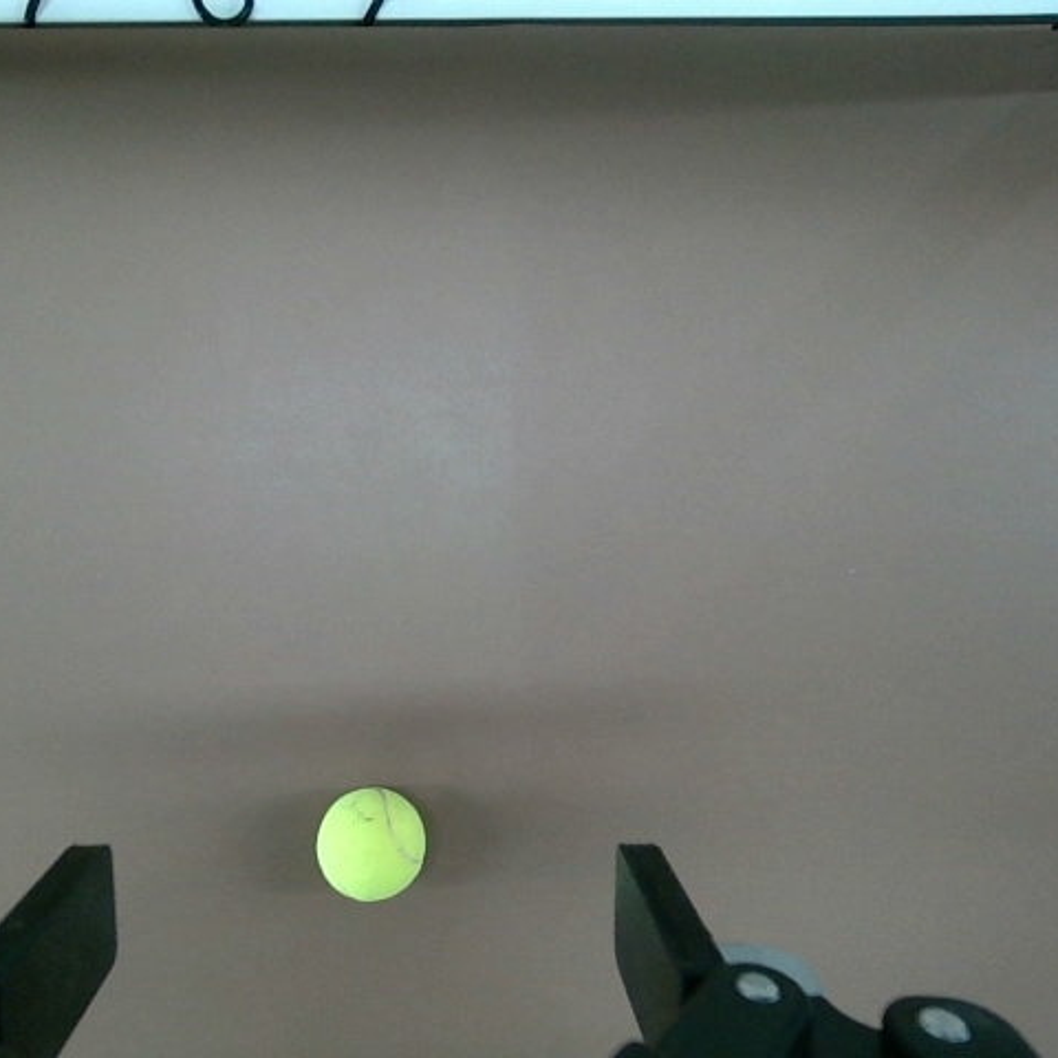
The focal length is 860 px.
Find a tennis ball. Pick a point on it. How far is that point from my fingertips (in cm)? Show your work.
Where the fingertips would meet: pixel (367, 861), depth ~ 16.4 cm
Tennis ball: pixel (373, 832), depth ~ 50.2 cm
Forward = object depth - fingertip depth = 50.2 - 16.4 = 33.8 cm
Right of the fingertips ~ -1.8 cm
Down from the fingertips ~ 11.0 cm
Straight-line distance = sqrt(forward**2 + right**2 + down**2) = sqrt(33.8**2 + (-1.8)**2 + 11.0**2) = 35.6 cm
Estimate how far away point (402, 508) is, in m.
0.551
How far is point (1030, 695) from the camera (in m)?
0.563
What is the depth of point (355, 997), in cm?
56.0
